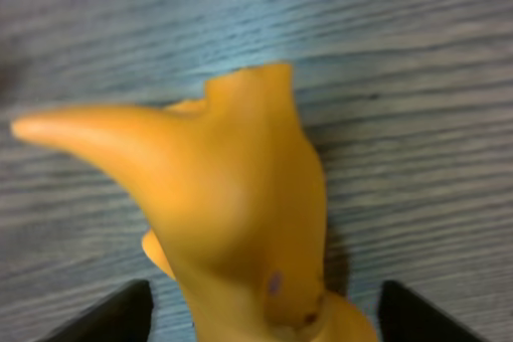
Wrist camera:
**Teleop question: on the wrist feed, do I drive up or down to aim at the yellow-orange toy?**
Up.

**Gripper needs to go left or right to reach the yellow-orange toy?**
Left.

